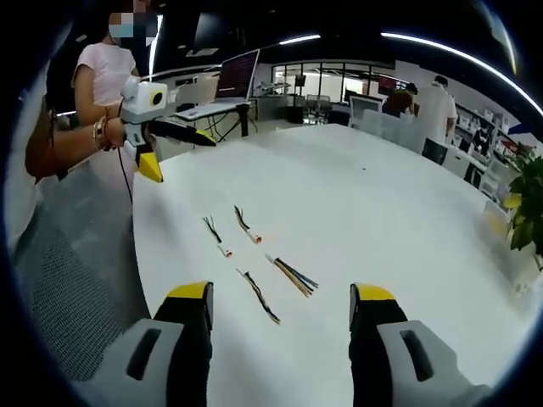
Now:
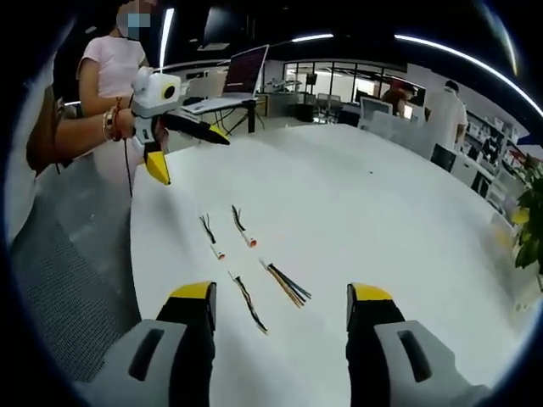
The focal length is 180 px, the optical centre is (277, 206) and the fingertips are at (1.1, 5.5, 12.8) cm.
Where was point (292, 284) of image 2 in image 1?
[299, 276]
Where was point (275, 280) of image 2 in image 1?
[282, 273]
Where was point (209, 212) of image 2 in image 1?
[212, 213]
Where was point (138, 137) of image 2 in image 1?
[130, 141]
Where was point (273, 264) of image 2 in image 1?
[280, 258]
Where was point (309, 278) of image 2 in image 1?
[313, 270]
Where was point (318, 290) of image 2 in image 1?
[323, 281]
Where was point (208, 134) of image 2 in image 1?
[196, 137]
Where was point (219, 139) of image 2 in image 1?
[207, 142]
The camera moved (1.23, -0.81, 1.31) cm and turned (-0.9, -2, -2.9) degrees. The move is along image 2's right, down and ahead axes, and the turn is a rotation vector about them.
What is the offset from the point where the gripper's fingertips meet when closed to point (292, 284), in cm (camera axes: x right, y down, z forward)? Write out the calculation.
Match in image 1: (299, 276)
Lens distortion: too large to triangulate
Depth ~ 20.5 cm
Right of the camera ~ 1.8 cm
Down from the camera ~ 9.6 cm
Offset = (right, down, depth) - fingertips = (1.8, 9.6, 20.5) - (1.1, 5.5, 12.8) = (0.7, 4.1, 7.7) cm
Between the fingers? no
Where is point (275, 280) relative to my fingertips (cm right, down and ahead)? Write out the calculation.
Match in image 1: (282, 273)
Lens distortion: small
Without the rotation = (282, 273) rotated by (0.9, 2, 2.9) degrees = (285, 270)
Shift in x = 285 - 275 = 10 px
Pixels from centre = 285 - 277 = 8 px
Depth = (focal length * move right - pixels from centre * move ahead) / shift = (180 * 1.23 - 8 * 1.31) / 10 = (221.4 - 10.48) / 10 = 210.92 / 10 = 21.1 cm
Right of the camera ~ -0.2 cm
Down from the camera ~ 9.2 cm
Offset = (right, down, depth) - fingertips = (-0.2, 9.2, 21.1) - (1.1, 5.5, 12.8) = (-1.3, 3.7, 8.3) cm
Between the fingers? no
